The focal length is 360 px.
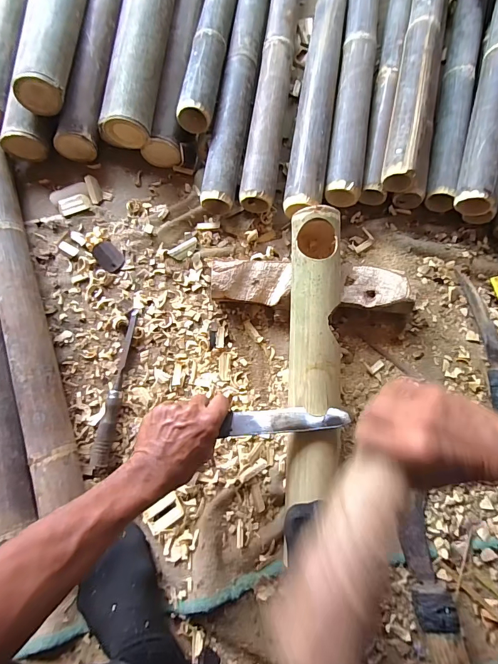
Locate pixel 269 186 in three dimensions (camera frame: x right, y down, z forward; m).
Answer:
(0.034, -0.249, 0.599)

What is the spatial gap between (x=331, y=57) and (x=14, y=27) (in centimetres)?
61.8

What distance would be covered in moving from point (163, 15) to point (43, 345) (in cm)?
62.6

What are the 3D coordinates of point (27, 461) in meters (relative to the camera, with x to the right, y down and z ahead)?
(-0.303, 0.174, 0.518)

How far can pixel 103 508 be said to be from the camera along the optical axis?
14.97 inches

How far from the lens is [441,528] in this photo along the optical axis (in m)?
0.550

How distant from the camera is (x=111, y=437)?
570 millimetres

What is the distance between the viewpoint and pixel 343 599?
28.5cm

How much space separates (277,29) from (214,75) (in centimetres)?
18.4

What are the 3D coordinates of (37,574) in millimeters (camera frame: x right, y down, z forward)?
(-175, 198, 320)

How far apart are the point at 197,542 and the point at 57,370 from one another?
32.7cm

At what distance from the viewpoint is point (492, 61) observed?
62.2 centimetres

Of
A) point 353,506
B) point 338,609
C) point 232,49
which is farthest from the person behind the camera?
point 232,49

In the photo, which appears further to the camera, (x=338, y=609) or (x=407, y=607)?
(x=407, y=607)

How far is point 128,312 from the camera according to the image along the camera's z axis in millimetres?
618

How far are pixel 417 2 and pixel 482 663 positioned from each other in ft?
3.555

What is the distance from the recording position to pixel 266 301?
23.46 inches

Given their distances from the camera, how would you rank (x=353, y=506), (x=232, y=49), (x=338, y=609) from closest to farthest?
(x=338, y=609)
(x=353, y=506)
(x=232, y=49)

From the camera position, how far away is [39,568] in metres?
0.324

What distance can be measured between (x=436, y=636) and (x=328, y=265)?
0.503 meters

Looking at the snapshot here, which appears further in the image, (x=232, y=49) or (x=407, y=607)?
(x=232, y=49)

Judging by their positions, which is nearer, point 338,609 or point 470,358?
point 338,609

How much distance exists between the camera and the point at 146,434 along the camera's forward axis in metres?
0.458
